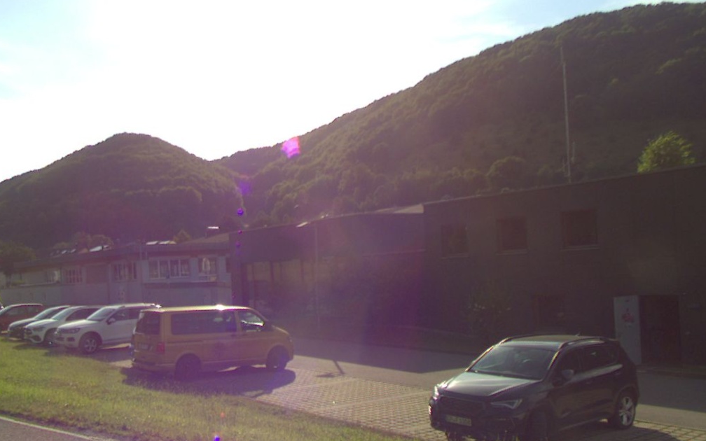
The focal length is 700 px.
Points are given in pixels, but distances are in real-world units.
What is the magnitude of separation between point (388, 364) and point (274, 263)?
15323 millimetres

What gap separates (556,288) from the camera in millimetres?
25221

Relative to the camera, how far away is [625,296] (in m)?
23.6

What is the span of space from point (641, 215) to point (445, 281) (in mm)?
7720

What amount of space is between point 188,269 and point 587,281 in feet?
128

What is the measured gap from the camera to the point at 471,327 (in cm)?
2510

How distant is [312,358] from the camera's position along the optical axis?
24.2 metres

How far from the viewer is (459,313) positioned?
28150 mm

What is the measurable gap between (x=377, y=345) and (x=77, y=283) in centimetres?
4668

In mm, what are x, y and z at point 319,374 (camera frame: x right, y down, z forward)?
(-995, 4349, 20245)

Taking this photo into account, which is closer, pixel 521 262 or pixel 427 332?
pixel 521 262

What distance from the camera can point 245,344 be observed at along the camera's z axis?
19411 mm

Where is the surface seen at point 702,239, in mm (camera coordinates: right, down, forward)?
(9764, 590, 22100)

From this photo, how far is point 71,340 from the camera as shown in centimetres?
2421

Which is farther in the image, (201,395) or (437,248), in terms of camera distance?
(437,248)

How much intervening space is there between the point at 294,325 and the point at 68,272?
41704 millimetres

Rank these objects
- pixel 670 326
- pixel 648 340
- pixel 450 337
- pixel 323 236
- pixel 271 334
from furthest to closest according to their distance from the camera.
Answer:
pixel 323 236 → pixel 450 337 → pixel 670 326 → pixel 648 340 → pixel 271 334

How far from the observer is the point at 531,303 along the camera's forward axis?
25910 mm

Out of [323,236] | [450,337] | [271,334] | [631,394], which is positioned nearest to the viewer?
[631,394]

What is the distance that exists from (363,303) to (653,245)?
10376 millimetres

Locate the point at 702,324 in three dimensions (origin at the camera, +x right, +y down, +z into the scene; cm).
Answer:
(982, 296, 2201)

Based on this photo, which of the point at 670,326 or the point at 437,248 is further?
the point at 437,248

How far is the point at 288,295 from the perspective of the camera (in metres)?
33.0
